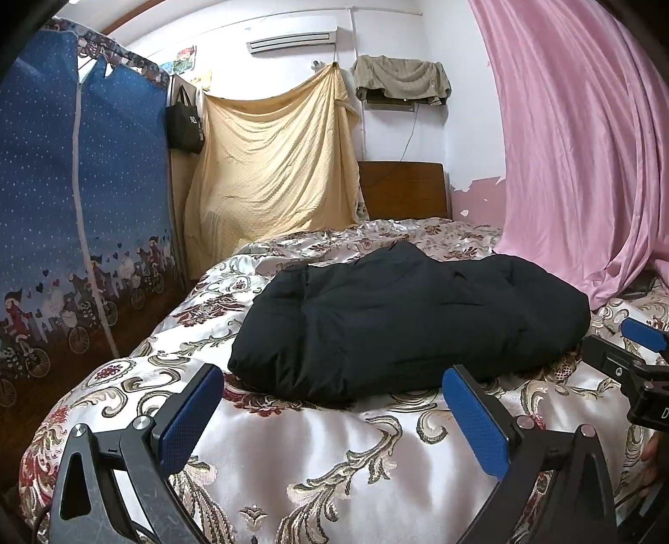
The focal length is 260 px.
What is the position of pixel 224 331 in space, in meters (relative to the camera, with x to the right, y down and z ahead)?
(-0.169, 0.088, 0.370)

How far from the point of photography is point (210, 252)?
1.449 meters

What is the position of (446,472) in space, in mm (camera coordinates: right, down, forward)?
(68, 119, 113)

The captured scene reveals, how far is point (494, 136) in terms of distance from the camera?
124.8cm

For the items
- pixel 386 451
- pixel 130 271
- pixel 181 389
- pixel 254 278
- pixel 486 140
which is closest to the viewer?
pixel 386 451

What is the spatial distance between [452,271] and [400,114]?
6.798 feet

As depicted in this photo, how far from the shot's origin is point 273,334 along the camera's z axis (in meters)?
0.277

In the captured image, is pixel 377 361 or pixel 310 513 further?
pixel 377 361

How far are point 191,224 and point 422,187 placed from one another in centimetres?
169.9

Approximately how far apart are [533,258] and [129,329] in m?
1.562

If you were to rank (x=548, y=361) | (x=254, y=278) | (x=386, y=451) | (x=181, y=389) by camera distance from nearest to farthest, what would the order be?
1. (x=386, y=451)
2. (x=181, y=389)
3. (x=548, y=361)
4. (x=254, y=278)

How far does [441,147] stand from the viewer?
1.938 metres

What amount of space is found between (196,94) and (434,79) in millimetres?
1856

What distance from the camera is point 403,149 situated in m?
1.941

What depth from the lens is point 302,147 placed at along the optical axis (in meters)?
1.654

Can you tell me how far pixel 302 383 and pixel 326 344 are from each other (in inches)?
2.02

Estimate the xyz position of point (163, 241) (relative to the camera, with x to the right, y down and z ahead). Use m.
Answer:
(-0.843, -0.164, 1.100)

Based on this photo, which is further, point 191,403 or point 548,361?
point 548,361

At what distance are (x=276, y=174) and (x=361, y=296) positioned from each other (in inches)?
58.65

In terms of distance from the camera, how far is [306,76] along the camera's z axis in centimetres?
174.2

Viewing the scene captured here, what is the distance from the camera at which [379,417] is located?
0.185 metres

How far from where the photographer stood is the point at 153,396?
169 millimetres

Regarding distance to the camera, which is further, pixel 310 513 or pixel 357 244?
pixel 357 244
